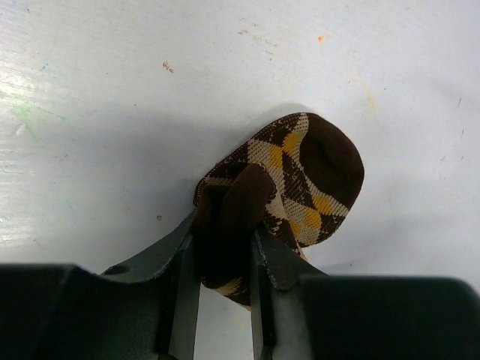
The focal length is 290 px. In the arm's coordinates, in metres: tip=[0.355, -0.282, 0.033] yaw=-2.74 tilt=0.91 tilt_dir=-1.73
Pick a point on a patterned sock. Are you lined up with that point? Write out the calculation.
Patterned sock: at (294, 178)
Spot straight below the gripper: (206, 208)
Offset right in the picture: about 0.048 m
Offset up in the picture: about 0.016 m
Picture right, in the arm's axes = (cos(yaw), sin(yaw)) = (cos(-2.74), sin(-2.74)) = (-0.920, -0.391)
Picture up, in the arm's axes = (-sin(yaw), cos(yaw)) = (0.391, -0.920)
Move = offset right * picture right + offset up * picture up = 0.048 * (-0.920, -0.391) + 0.016 * (0.391, -0.920) = (-0.038, -0.033) m
Goal = tip + move = (0.355, -0.282) + (-0.038, -0.033) = (0.317, -0.315) m
Length of the move = sqrt((-0.038)^2 + (-0.033)^2) = 0.050 m
Lined up (within 0.02 m)? 0.050 >= 0.02, so no
